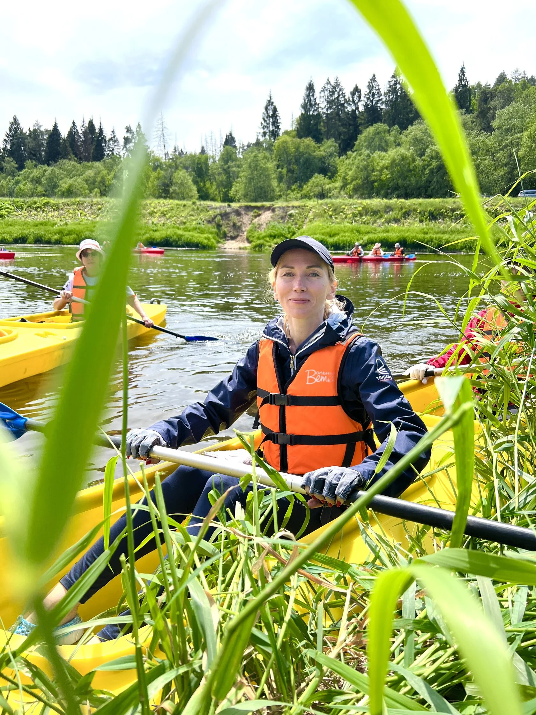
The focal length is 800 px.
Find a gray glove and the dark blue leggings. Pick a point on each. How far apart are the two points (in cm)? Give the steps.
Gray glove: pixel (333, 483), depth: about 154.3 cm
Dark blue leggings: pixel (178, 505), depth: about 183.7 cm
Gap in the image plane: about 34.6 cm
Depth gap = 183.7 - 154.3 = 29.4 cm
Total distance = sqrt(gap in the image plane^2 + depth gap^2) = sqrt(34.6^2 + 29.4^2) = 45.4 cm
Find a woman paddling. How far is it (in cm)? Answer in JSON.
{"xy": [294, 416], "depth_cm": 192.8}
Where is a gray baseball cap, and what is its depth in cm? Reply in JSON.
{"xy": [301, 244], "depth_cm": 204.3}
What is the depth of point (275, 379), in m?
2.011
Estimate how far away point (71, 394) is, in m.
0.655
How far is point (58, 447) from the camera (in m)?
0.658
